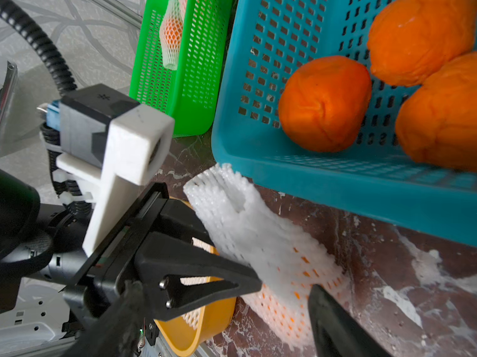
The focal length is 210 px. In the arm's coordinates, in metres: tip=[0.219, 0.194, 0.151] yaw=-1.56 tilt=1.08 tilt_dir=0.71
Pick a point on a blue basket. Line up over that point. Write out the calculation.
Blue basket: at (298, 23)
Where the gripper would land: (289, 279)
Gap right in the picture ≈ -0.003 m
Gap up in the picture ≈ 0.219 m
Picture right, in the arm's axes = (cos(yaw), sin(yaw)) = (cos(-1.56), sin(-1.56)) = (0.011, -1.000)
Picture up, in the arm's axes = (-sin(yaw), cos(yaw)) = (1.000, 0.011)
Move = gap right · picture right + gap up · picture up = -0.003 · (0.011, -1.000) + 0.219 · (1.000, 0.011) = (0.219, 0.005) m
Goal = tip + move = (0.219, 0.194) + (0.219, 0.005) = (0.438, 0.199) m
Distance to move = √(0.219² + 0.005²) = 0.219 m
Lined up before moving (within 0.02 m)? 0.219 ≥ 0.02, so no
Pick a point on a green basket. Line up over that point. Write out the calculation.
Green basket: at (181, 92)
Where the gripper would land: (289, 279)
Gap right in the picture ≈ -0.157 m
Gap up in the picture ≈ 0.205 m
Picture right, in the arm's axes = (cos(yaw), sin(yaw)) = (cos(-1.56), sin(-1.56)) = (0.011, -1.000)
Picture up, in the arm's axes = (-sin(yaw), cos(yaw)) = (1.000, 0.011)
Move = gap right · picture right + gap up · picture up = -0.157 · (0.011, -1.000) + 0.205 · (1.000, 0.011) = (0.203, 0.159) m
Goal = tip + move = (0.219, 0.194) + (0.203, 0.159) = (0.422, 0.353) m
Distance to move = √(0.203² + 0.159²) = 0.258 m
Lined up before moving (within 0.02 m)? 0.258 ≥ 0.02, so no
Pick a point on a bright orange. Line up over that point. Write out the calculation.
Bright orange: at (463, 125)
Where the gripper would land: (289, 279)
Gap right in the picture ≈ 0.083 m
Gap up in the picture ≈ 0.074 m
Picture right, in the arm's axes = (cos(yaw), sin(yaw)) = (cos(-1.56), sin(-1.56)) = (0.011, -1.000)
Picture up, in the arm's axes = (-sin(yaw), cos(yaw)) = (1.000, 0.011)
Move = gap right · picture right + gap up · picture up = 0.083 · (0.011, -1.000) + 0.074 · (1.000, 0.011) = (0.075, -0.082) m
Goal = tip + move = (0.219, 0.194) + (0.075, -0.082) = (0.294, 0.112) m
Distance to move = √(0.075² + (-0.082)²) = 0.111 m
Lined up before moving (within 0.02 m)? 0.111 ≥ 0.02, so no
